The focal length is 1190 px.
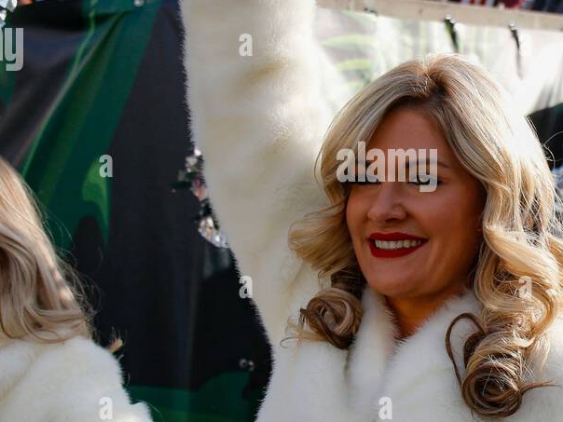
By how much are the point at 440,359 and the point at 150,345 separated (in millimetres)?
2822

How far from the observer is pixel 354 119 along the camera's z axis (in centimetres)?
196

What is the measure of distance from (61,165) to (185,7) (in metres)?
2.60

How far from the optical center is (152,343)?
459 cm

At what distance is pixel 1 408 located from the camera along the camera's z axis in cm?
240

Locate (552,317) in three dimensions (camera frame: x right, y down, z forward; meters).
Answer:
(0.43, 0.17, 1.87)

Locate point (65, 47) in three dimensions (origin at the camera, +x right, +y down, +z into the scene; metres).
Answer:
(-0.83, -0.63, 4.69)

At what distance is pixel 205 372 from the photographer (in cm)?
460

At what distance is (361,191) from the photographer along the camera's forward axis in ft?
6.37

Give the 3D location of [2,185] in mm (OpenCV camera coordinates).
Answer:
(-613, -55, 2699)

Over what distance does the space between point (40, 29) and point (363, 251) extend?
3037 millimetres

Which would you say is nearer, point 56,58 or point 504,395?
point 504,395

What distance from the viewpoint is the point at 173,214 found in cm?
463

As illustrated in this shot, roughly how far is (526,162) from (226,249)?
108 inches

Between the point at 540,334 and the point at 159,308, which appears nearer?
the point at 540,334

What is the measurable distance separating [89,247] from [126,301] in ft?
0.81

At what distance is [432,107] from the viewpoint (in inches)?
76.2

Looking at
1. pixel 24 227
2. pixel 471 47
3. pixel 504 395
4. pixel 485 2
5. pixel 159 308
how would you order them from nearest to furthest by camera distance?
pixel 504 395 < pixel 24 227 < pixel 159 308 < pixel 471 47 < pixel 485 2

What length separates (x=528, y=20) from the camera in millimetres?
5779

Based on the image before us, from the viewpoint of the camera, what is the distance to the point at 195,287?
4597mm

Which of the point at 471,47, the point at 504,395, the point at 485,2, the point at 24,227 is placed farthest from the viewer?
the point at 485,2

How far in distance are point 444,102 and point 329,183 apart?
9.3 inches

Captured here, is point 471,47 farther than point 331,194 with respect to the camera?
Yes
